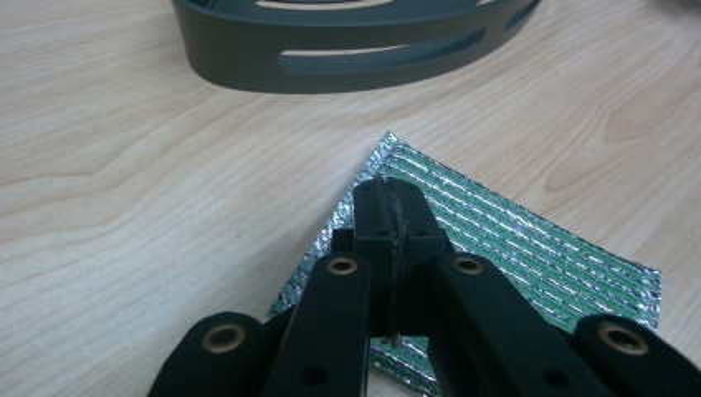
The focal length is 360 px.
Guess how far the pouch located at column 529, row 255 is from the lens. I need it in mm. A rough figure will do. Say it as you would aloud.
=> one hundred fifty-three millimetres
Tell me how far into the scene the surface at column 55, row 157 sits, measured from the camera. I need it in mm. A rough figure will do. Say it as you would aloud.
=> one hundred forty-nine millimetres
Determine whether the surface at column 318, row 197 is positioned at a distance of less than 100 millimetres from the camera. Yes or no?
=> no
what is distance of the surface at column 544, row 169 to the camera
I need it in mm. A rough figure will do. Say it as you would aloud.
=> one hundred eighty-two millimetres
What's the camera depth reading for the surface at column 339, row 196 in mm? A rough figure will do. Say it as you would aloud.
=> one hundred fifty-nine millimetres
